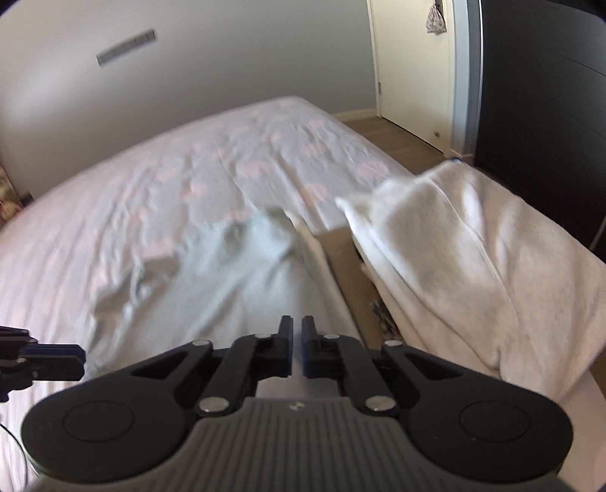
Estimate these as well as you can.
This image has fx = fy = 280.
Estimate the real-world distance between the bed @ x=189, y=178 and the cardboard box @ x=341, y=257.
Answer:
48.8 cm.
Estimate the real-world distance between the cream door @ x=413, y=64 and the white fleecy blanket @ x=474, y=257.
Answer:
173.6 cm.
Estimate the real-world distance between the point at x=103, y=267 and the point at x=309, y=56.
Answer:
187.3 cm.
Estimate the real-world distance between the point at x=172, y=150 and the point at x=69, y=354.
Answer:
86.0 cm.
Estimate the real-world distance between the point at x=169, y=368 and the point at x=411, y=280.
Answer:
19.3 cm.
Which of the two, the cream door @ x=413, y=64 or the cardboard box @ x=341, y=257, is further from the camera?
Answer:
The cream door.
